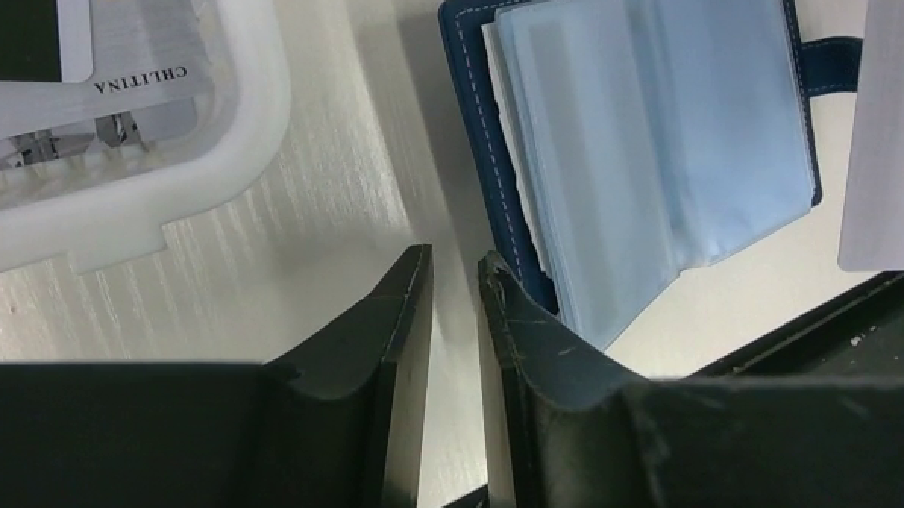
Which is positioned farther from the gripper's fingertips, the card holder at (x=674, y=196) or the small strap at (x=831, y=59)? Answer in JSON.
=> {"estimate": "small strap"}
For the grey card at (x=883, y=234), the stationary target, which direction must the card holder at (x=674, y=196) be moved horizontally in the image? Answer in JSON.
=> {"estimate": "right"}
Depth relative to the camera, the grey card at (x=883, y=234) vs the small strap at (x=831, y=59): closer or farther? Answer in JSON.
=> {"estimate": "closer"}
With respect to the small strap at (x=831, y=59), does the grey card at (x=883, y=234) appear down or up in the frame? Answer in JSON.
=> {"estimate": "down"}
